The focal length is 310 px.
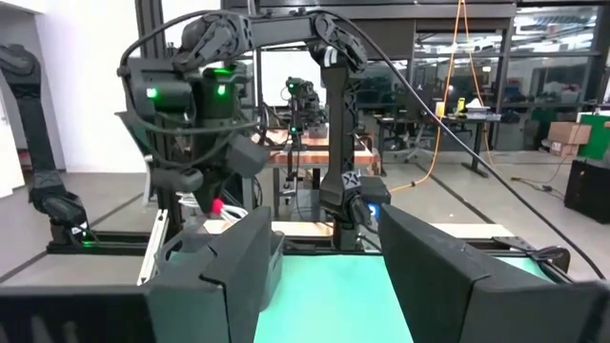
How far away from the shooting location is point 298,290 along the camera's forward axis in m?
0.50

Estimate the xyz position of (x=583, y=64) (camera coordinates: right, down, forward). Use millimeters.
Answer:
(3576, -1325, 3899)

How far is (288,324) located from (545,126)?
5.20 m

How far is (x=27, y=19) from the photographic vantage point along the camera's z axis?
10.670 feet

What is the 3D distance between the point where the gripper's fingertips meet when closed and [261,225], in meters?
0.03

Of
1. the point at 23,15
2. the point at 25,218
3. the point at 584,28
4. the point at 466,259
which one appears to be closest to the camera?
the point at 466,259

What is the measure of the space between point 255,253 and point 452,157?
14.972 ft

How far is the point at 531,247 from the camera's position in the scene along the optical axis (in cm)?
59.6

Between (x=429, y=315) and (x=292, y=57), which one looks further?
(x=292, y=57)

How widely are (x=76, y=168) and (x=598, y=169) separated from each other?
5.42 metres

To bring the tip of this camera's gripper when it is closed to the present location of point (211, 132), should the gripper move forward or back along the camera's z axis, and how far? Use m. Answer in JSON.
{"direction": "forward", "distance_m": 0.280}

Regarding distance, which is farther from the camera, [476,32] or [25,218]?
[476,32]

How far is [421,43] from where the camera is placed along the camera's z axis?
3.87 meters

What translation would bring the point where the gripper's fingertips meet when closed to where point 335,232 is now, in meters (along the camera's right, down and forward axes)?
(0.054, 0.109, 0.501)

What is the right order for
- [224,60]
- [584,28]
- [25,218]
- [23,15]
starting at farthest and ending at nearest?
[584,28], [23,15], [25,218], [224,60]

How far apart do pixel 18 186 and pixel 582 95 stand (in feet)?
22.44

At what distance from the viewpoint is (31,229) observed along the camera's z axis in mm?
2421

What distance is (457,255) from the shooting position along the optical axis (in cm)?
7.0

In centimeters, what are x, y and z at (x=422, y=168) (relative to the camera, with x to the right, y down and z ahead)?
(151.6, -0.3, 392.3)

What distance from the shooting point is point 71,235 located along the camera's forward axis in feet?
2.06

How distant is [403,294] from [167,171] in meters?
0.38

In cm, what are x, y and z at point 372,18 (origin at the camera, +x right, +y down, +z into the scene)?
(84.7, -184.3, 378.6)

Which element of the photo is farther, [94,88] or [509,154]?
[509,154]

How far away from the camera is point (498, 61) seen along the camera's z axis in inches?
154.82

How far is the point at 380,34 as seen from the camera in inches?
151.53

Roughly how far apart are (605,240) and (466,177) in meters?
1.45

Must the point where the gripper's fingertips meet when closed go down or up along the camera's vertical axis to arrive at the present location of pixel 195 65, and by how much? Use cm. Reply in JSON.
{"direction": "up", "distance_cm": 14.1}
